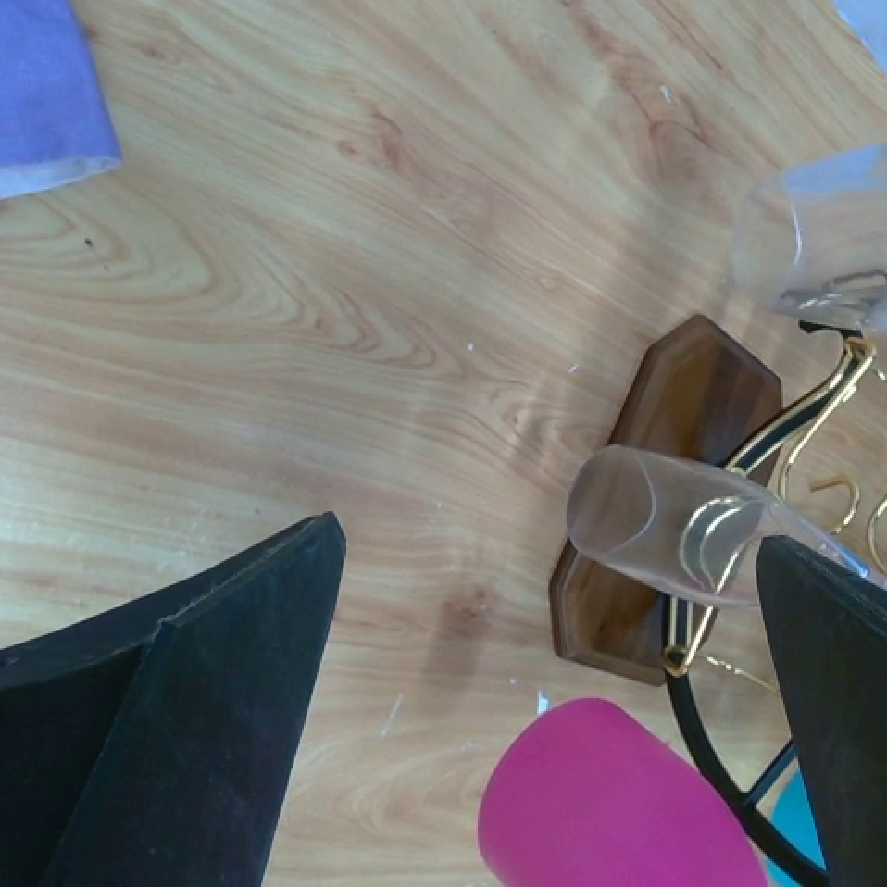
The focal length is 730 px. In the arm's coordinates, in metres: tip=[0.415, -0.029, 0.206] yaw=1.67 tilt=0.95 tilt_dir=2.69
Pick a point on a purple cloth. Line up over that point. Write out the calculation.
Purple cloth: at (28, 128)
Where the gripper would land: (278, 446)
Error right in the image ≈ -0.082 m
Error up in the image ≈ 0.105 m
Image right, in the arm's axes = (cos(yaw), sin(yaw)) = (cos(1.67), sin(1.67)) = (-0.099, 0.995)
Image up, in the arm's axes = (-sin(yaw), cos(yaw)) = (-0.995, -0.099)
Move = error right * image right + error up * image up = -0.082 * (-0.099, 0.995) + 0.105 * (-0.995, -0.099) = (-0.096, -0.092) m
Target = tip + move = (0.415, -0.029) + (-0.096, -0.092) = (0.319, -0.121) m
Distance to move = sqrt((-0.096)^2 + (-0.092)^2) = 0.133 m
Lined up already (within 0.02 m)? 0.133 >= 0.02, so no
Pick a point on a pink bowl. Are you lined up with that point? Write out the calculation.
Pink bowl: at (593, 804)
Where the gripper would land: (278, 446)
Error right in the image ≈ 0.067 m
Error up in the image ≈ -0.115 m
Image right, in the arm's axes = (cos(yaw), sin(yaw)) = (cos(1.67), sin(1.67)) = (-0.099, 0.995)
Image up, in the arm's axes = (-sin(yaw), cos(yaw)) = (-0.995, -0.099)
Move = error right * image right + error up * image up = 0.067 * (-0.099, 0.995) + (-0.115) * (-0.995, -0.099) = (0.108, 0.078) m
Target = tip + move = (0.415, -0.029) + (0.108, 0.078) = (0.523, 0.049) m
Distance to move = sqrt(0.108^2 + 0.078^2) = 0.133 m
Lined up (within 0.02 m)? 0.133 >= 0.02, so no
